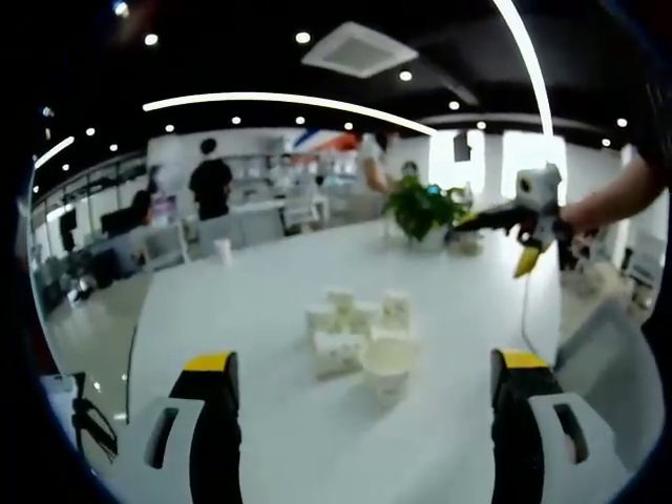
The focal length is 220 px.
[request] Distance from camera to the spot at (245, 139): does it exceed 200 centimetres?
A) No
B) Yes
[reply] B) Yes
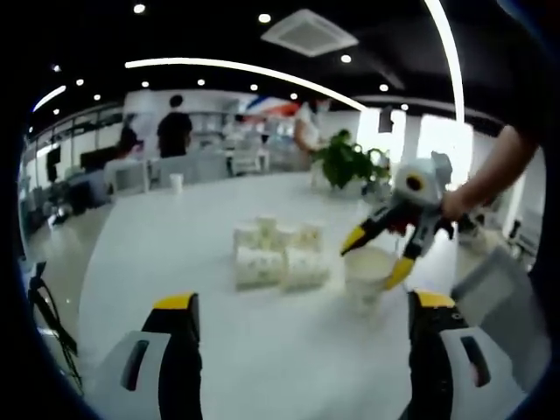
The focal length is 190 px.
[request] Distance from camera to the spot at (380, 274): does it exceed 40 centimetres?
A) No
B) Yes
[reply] A) No
